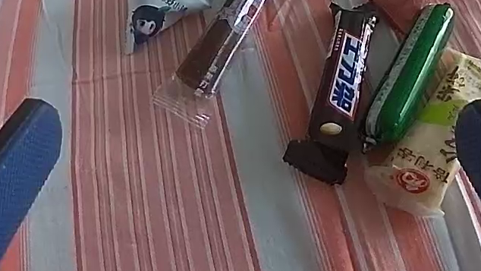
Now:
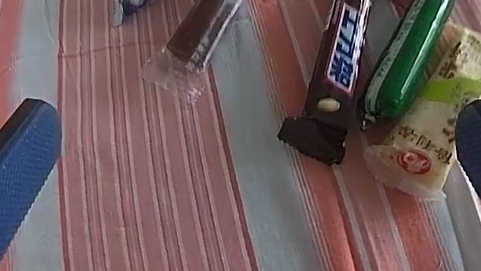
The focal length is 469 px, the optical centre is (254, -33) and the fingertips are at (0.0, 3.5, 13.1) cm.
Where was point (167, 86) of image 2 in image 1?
[177, 112]
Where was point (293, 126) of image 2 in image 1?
[298, 149]
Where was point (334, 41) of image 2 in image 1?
[336, 68]
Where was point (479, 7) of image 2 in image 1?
[476, 32]
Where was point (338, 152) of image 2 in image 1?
[340, 173]
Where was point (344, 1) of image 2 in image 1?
[346, 30]
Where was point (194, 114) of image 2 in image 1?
[203, 138]
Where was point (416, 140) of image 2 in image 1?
[415, 161]
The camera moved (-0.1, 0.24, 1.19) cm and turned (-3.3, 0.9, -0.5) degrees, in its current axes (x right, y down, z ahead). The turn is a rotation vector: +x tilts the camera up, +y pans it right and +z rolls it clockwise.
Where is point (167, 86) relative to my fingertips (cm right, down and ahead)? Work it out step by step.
Match in image 1: (177, 112)
Lens distortion: small
With the camera's turn undone = (177, 112) rotated by (3.3, -0.9, 0.5) degrees = (170, 83)
Parallax in x = 170 - 167 = 3 px, too small to triangulate
Depth by eye ~ 23.1 cm
Right of the camera ~ -4.5 cm
Down from the camera ~ 6.1 cm
Offset = (right, down, depth) - fingertips = (-4.5, 6.1, 23.1) - (0.0, 3.5, 13.1) = (-4.5, 2.6, 10.0) cm
If I closed now, would that point be between the fingertips? no
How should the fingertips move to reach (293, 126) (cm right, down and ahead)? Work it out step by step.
Match in image 1: (298, 149)
Lens distortion: too large to triangulate
Depth by eye ~ 20.5 cm
Right of the camera ~ 1.8 cm
Down from the camera ~ 7.3 cm
Offset = (right, down, depth) - fingertips = (1.8, 7.3, 20.5) - (0.0, 3.5, 13.1) = (1.8, 3.8, 7.4) cm
If I closed now, would that point be between the fingertips? no
